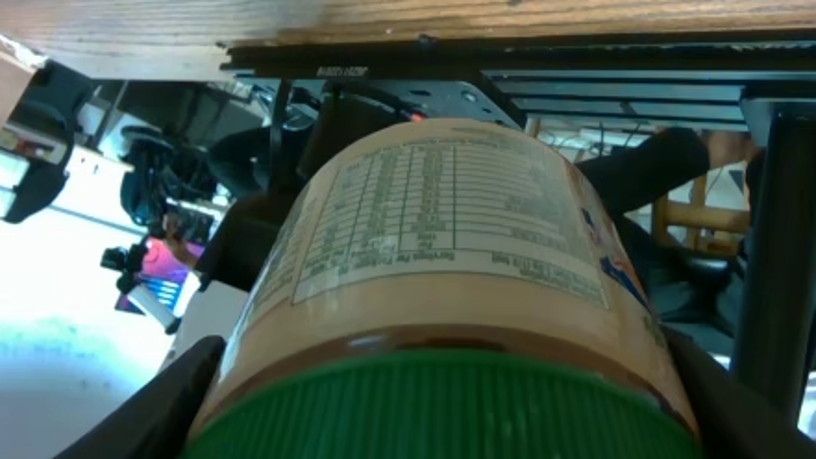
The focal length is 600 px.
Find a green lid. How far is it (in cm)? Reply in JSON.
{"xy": [402, 419], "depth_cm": 5.5}
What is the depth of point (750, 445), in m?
0.06
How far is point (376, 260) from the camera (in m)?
0.07
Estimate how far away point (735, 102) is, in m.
0.27
